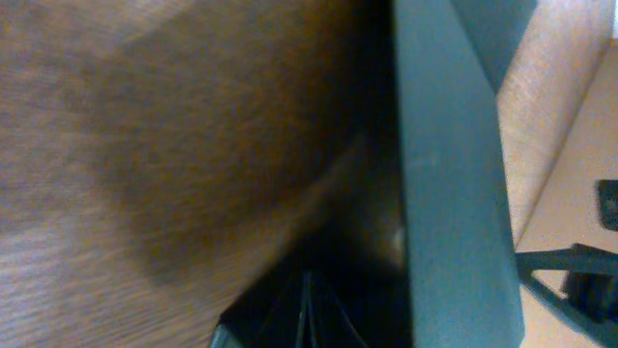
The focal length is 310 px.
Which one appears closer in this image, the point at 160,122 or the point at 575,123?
the point at 160,122

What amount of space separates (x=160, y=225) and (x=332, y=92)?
76 millimetres

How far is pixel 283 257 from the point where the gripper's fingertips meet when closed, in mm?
40

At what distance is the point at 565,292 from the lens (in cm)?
25.0

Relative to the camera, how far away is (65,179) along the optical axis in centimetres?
7.0

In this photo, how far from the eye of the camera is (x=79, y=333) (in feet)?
0.275

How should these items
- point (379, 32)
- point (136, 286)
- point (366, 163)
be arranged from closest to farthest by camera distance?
point (136, 286)
point (379, 32)
point (366, 163)

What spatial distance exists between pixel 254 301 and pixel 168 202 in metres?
0.063

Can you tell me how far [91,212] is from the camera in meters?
0.076

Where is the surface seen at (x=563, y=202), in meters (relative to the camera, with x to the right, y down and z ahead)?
(0.630, 0.069, 0.771)

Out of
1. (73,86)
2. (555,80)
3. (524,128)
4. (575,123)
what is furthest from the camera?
(575,123)

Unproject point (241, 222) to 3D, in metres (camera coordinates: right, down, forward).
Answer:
(-0.024, 0.017, 0.112)

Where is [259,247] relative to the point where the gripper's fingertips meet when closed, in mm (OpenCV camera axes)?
(-19, -5, 27)

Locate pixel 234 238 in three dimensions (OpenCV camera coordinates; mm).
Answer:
(-27, 23, 111)

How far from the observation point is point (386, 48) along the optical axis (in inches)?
5.30

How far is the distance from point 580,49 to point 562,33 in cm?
17.3

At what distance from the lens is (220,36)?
0.084m

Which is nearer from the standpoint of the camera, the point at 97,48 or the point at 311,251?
the point at 97,48

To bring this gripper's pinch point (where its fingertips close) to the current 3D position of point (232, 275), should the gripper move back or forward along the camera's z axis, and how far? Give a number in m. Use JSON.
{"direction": "forward", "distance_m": 0.022}

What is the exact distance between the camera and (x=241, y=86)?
0.093 m

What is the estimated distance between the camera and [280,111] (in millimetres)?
107

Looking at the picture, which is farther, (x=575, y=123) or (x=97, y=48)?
(x=575, y=123)

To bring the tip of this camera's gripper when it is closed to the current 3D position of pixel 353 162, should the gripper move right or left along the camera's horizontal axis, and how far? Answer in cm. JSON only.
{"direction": "right", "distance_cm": 2.1}

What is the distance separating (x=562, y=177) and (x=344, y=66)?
35.20 inches

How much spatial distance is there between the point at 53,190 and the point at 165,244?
0.107ft

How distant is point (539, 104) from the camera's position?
0.389 meters
